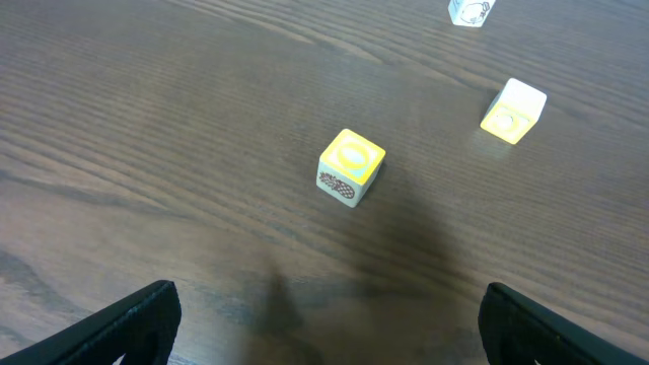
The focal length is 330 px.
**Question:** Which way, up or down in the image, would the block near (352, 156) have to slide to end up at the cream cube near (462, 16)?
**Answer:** up

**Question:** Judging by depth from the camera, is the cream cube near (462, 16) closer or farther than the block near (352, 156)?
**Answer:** farther

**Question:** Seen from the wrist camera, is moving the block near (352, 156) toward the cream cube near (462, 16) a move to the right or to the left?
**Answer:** right

